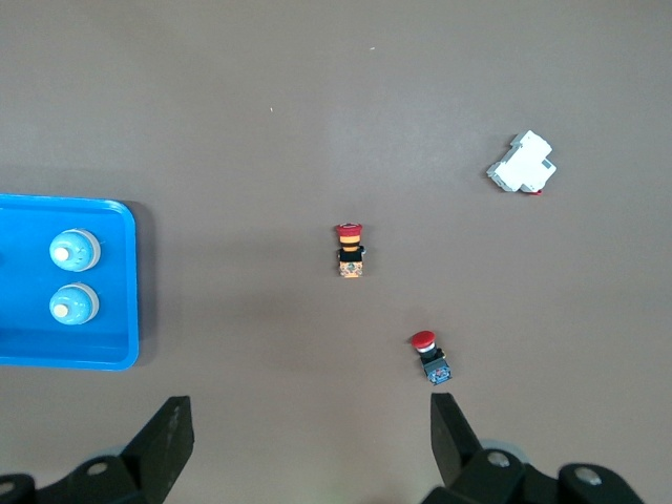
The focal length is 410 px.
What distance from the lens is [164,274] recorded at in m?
0.630

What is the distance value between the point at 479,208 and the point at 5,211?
2.353ft

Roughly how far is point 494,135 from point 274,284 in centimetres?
39.5

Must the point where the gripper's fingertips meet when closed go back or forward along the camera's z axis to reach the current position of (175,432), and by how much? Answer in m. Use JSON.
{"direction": "back", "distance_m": 0.030}

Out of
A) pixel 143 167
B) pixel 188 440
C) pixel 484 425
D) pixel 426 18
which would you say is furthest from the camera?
pixel 484 425

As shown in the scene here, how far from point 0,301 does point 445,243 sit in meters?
0.705

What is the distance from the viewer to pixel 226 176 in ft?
1.979

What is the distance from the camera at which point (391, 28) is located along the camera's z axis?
0.568 meters

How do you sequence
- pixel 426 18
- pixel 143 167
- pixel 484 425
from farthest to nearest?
pixel 484 425, pixel 143 167, pixel 426 18

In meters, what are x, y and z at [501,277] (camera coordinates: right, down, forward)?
(0.252, 0.037, 0.626)

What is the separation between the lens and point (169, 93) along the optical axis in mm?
584

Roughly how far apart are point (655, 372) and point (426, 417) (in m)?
0.375

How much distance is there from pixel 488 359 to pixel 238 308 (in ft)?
1.332

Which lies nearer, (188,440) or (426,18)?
(188,440)

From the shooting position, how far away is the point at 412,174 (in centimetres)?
60.1

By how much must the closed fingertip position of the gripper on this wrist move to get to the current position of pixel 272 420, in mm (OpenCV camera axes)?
(-98, 216, 506)

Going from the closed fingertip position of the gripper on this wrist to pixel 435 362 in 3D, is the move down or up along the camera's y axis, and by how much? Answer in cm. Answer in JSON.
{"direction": "down", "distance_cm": 10.7}

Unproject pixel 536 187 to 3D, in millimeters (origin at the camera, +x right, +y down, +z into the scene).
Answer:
(278, -93, 569)

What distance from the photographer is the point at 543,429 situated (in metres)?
0.668

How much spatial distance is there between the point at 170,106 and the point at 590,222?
648 millimetres

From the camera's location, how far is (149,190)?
0.607m

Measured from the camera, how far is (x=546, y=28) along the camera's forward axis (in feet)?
1.854

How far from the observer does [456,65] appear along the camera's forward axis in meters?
0.575

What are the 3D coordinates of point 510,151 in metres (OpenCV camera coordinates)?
(0.246, -0.146, 0.577)

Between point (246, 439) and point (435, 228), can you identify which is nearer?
point (435, 228)

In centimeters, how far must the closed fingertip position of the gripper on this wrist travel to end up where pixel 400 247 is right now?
47.2
